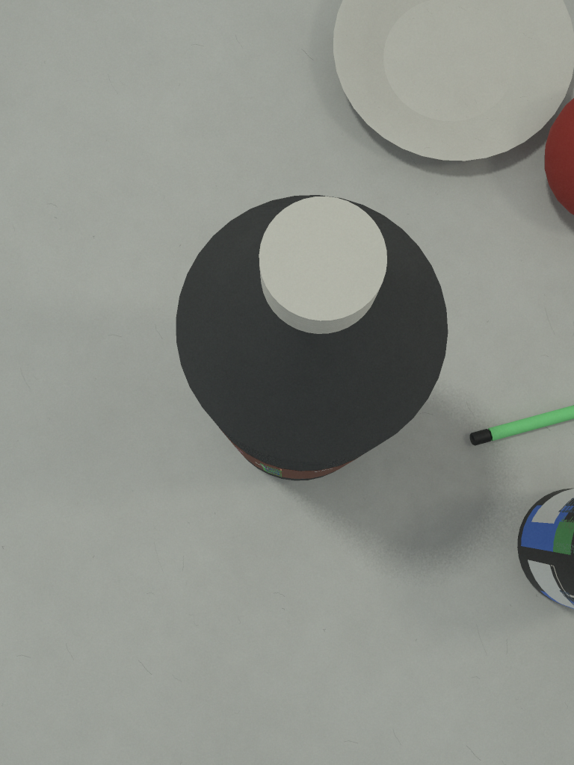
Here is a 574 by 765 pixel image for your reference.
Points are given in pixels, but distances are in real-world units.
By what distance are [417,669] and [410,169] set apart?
0.295m

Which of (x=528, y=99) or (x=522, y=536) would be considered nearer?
(x=522, y=536)

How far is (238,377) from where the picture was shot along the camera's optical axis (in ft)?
0.832

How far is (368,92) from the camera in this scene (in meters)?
0.524

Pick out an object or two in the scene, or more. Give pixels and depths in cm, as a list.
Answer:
- bottle (311,332): 21.7 cm

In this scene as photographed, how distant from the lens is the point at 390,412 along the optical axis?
10.46 inches

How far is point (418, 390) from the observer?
0.270m

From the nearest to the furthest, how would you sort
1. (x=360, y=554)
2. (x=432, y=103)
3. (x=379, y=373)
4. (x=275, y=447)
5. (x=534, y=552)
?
1. (x=379, y=373)
2. (x=275, y=447)
3. (x=534, y=552)
4. (x=360, y=554)
5. (x=432, y=103)

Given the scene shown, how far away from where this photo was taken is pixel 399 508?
50.4 centimetres

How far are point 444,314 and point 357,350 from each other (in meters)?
0.057

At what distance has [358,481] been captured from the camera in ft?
1.660

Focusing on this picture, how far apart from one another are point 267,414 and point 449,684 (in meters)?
0.299

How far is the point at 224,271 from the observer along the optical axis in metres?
0.253

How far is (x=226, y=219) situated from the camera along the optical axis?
527mm

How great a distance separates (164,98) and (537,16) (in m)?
0.234

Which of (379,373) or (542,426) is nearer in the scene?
(379,373)

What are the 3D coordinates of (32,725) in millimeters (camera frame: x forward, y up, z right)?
(486, -191, -142)

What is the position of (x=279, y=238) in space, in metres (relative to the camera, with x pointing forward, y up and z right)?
(0.204, 0.034, -0.002)
